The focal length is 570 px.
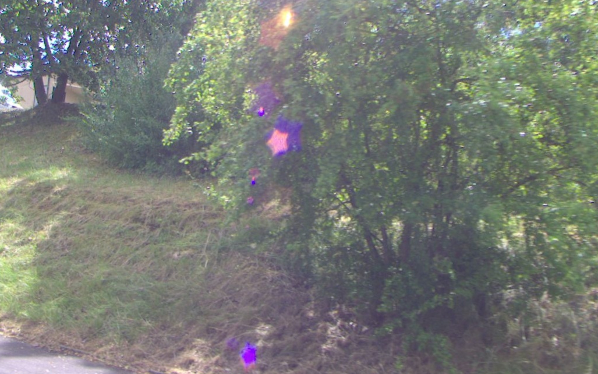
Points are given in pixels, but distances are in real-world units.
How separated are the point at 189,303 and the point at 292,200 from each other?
2.03 meters

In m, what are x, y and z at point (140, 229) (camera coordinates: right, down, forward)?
(-2.66, 0.67, 9.41)

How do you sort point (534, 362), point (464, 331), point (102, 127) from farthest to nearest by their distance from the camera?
point (102, 127) > point (464, 331) > point (534, 362)

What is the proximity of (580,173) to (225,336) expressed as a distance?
13.4 ft

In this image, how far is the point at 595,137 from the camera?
4.90 metres

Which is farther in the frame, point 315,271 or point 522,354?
point 315,271

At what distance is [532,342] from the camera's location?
5902mm

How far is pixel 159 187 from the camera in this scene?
38.3ft

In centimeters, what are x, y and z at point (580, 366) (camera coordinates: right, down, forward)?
(260, 161, 546)

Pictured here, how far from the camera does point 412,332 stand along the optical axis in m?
6.18

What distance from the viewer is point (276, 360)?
6.08 m

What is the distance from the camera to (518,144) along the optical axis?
188 inches

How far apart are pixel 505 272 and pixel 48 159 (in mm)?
13063

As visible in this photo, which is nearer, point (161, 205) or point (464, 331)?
point (464, 331)

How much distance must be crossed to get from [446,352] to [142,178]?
8.99 metres

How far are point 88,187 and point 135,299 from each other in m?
4.77

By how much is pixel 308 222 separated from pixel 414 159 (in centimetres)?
128

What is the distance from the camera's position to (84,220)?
1000 cm

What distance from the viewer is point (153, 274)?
8.12 metres

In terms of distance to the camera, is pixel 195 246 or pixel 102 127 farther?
pixel 102 127

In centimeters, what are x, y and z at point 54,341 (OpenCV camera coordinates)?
(-301, 181, 667)

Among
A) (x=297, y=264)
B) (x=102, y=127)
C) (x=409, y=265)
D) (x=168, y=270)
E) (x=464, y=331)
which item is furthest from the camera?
(x=102, y=127)

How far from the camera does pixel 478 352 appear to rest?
5.83 meters
